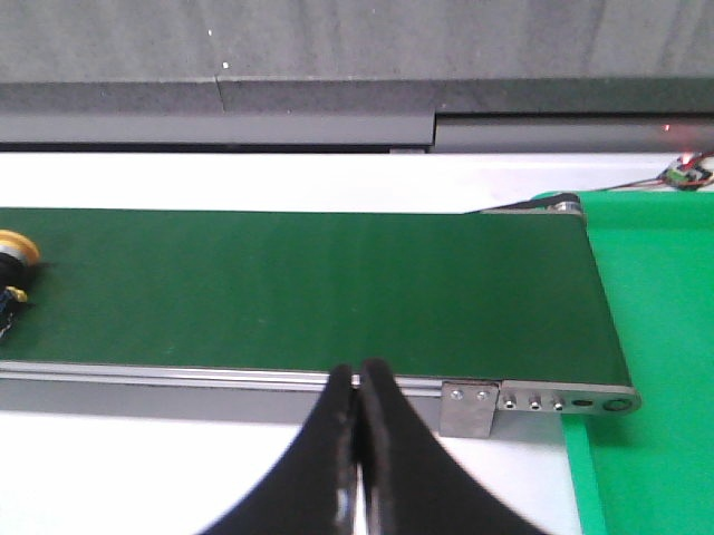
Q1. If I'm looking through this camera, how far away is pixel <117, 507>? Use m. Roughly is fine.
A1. 0.36 m.

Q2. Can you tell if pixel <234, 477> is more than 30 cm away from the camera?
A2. Yes.

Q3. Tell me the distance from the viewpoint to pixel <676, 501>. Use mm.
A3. 337 mm.

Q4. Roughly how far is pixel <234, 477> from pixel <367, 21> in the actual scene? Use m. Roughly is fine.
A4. 0.50 m.

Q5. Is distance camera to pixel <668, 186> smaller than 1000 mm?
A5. Yes.

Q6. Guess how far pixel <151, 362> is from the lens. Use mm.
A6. 353 mm.

